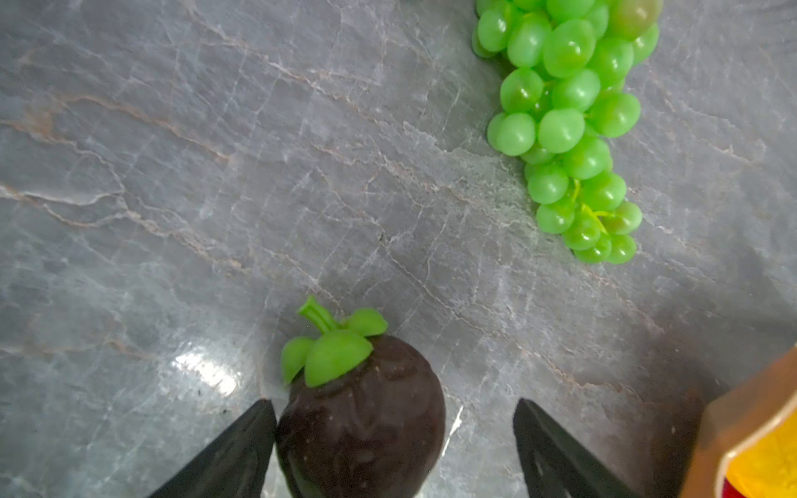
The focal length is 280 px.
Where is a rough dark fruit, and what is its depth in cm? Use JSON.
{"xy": [361, 429], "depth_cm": 8.2}
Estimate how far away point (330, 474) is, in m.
0.079
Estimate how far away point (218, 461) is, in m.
0.066
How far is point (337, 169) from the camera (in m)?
0.138
